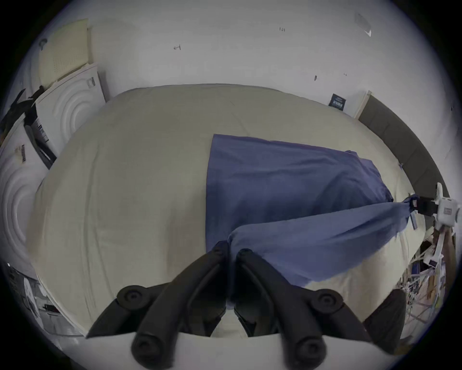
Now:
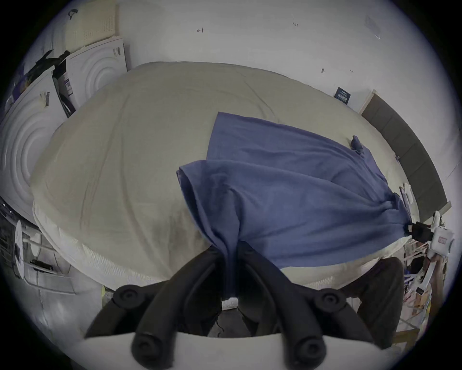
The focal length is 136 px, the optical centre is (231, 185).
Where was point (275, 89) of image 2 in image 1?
[270, 117]
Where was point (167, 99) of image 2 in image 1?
[136, 166]
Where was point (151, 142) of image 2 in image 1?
[127, 252]
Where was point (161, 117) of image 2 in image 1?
[130, 205]
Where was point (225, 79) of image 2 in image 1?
[208, 114]
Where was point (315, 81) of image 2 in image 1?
[308, 91]
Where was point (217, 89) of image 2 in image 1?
[197, 136]
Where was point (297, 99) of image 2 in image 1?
[297, 128]
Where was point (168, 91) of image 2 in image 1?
[137, 148]
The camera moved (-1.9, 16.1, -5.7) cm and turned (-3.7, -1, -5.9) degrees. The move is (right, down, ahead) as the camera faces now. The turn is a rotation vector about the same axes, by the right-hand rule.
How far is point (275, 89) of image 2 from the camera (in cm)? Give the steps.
In image 1: (270, 117)
Lens distortion: too large to triangulate
Depth by eye ≈ 46.9 cm
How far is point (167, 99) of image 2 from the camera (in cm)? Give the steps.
In image 1: (136, 166)
Lens distortion: too large to triangulate
Depth by eye ≈ 30.9 cm
